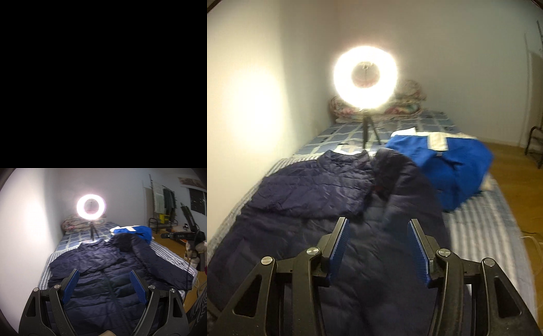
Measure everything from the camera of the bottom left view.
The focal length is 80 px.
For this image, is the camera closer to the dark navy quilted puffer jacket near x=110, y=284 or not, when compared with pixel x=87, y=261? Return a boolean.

true

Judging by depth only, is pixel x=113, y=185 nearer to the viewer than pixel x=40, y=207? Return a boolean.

false

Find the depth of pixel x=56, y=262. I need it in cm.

47.9

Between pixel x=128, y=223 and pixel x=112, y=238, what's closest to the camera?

pixel x=112, y=238

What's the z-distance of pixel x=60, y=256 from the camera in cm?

54.8

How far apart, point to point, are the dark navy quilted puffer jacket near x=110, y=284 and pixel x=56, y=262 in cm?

38.8

